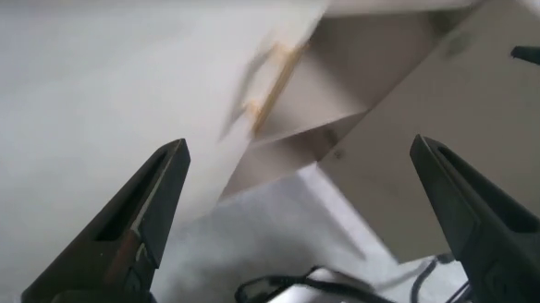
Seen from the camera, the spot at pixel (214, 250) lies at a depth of 821 millimeters.
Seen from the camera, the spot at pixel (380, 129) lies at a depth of 712 millimeters.
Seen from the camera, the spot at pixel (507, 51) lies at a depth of 478 millimeters.
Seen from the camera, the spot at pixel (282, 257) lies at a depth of 879 millimeters.
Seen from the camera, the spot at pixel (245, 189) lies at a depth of 780 millimeters.
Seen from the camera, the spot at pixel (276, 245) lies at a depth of 891 millimeters.
